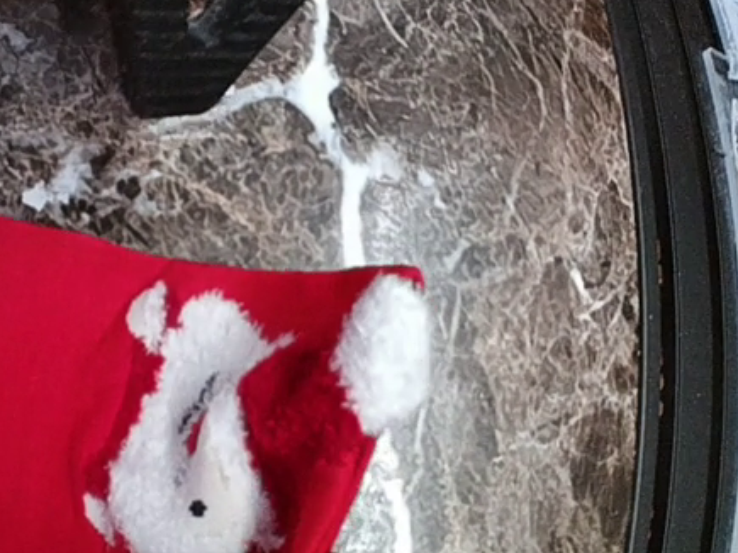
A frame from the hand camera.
Looking through the camera, the spot at 212,314 is about 12 cm away.
The spot at 34,392 is at a depth of 11 cm.
A string stretched from the spot at 416,360 to the spot at 17,189 would measure 10 cm.
